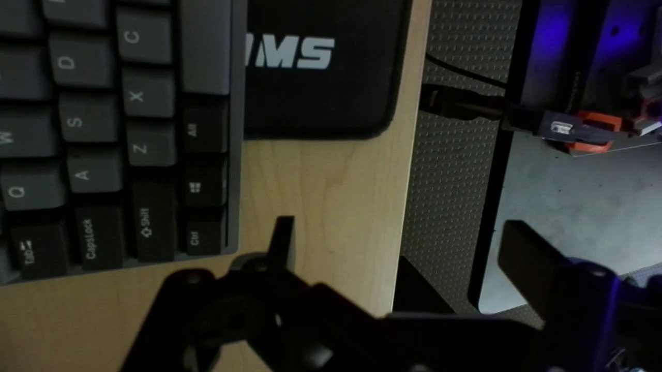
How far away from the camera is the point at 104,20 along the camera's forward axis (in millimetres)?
121

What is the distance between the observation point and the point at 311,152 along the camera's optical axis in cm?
19.5

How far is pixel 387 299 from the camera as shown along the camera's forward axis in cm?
25.6

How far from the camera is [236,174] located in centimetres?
16.3

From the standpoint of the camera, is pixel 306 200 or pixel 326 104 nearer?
pixel 326 104

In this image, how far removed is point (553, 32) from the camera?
251 millimetres

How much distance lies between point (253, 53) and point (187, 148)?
0.05 meters

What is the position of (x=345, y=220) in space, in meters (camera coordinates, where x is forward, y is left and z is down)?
(0.219, -0.009, 0.019)

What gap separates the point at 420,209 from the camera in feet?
3.97

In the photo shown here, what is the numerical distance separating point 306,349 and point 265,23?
0.13 m

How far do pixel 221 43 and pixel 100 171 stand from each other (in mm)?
64

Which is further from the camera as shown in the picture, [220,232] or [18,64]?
[220,232]

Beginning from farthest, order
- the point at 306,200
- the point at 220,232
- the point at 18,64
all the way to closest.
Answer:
1. the point at 306,200
2. the point at 220,232
3. the point at 18,64

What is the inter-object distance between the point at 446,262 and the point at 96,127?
1.35 m

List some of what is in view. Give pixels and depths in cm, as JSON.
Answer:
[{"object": "keyboard", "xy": [150, 144], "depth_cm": 14.0}]

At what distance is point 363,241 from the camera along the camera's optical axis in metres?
0.23

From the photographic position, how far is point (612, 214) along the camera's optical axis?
35.6 centimetres

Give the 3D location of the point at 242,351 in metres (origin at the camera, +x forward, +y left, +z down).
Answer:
(0.234, 0.055, 0.101)
